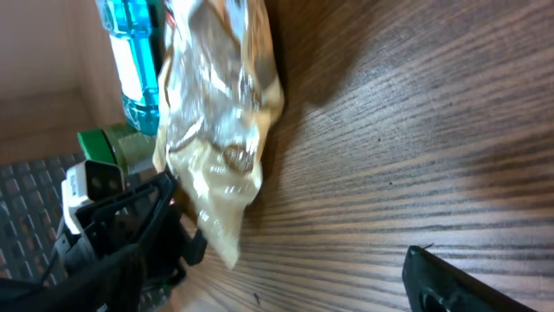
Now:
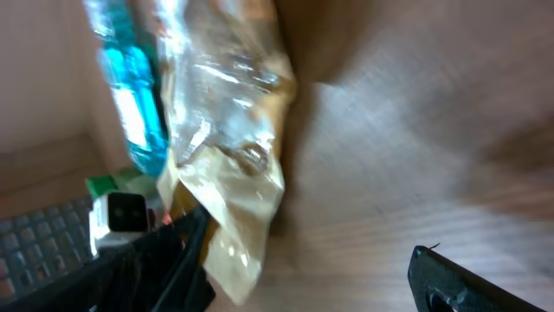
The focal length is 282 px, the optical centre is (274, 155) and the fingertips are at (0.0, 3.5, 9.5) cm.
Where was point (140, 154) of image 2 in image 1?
[135, 110]
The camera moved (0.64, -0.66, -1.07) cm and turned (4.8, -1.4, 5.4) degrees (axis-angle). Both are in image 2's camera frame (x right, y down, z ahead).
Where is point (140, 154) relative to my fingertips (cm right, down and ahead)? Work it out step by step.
In image 1: (135, 110)
Lens distortion: small
Without the rotation = (135, 110) rotated by (-4.8, 1.4, -5.4) degrees = (142, 147)
Disparity in y = 147 - 154 = -7 px, too small to triangulate
Estimated depth ≈ 29.3 cm
Right of the camera = (x - centre x) * depth / focal length = (140 - 274) * 29.3 / 282 = -13.9 cm
Down from the camera = (y - centre y) * depth / focal length = (154 - 155) * 29.3 / 282 = -0.1 cm
Offset = (right, down, depth) - fingertips = (-13.9, -0.1, 29.3) - (0.0, 3.5, 9.5) = (-13.9, -3.6, 19.8) cm
Is that point where the fingertips would close? no
